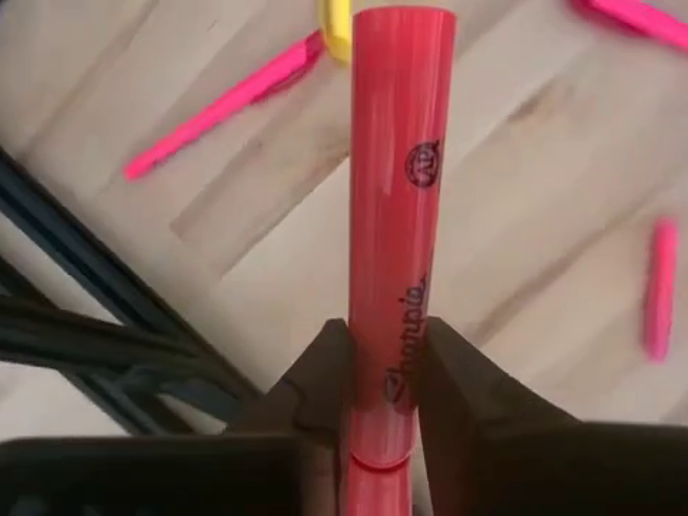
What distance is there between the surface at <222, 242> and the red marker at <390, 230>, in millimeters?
Best guess: 212 mm.

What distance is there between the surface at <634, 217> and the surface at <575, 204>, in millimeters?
Best guess: 37 mm.

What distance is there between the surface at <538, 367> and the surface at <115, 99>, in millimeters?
Best guess: 307 mm.

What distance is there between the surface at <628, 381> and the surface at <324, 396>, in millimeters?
Best guess: 307 mm.

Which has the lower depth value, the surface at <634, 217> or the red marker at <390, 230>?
Going with the red marker at <390, 230>.

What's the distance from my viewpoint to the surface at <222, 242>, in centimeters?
About 28.2 cm from the camera.

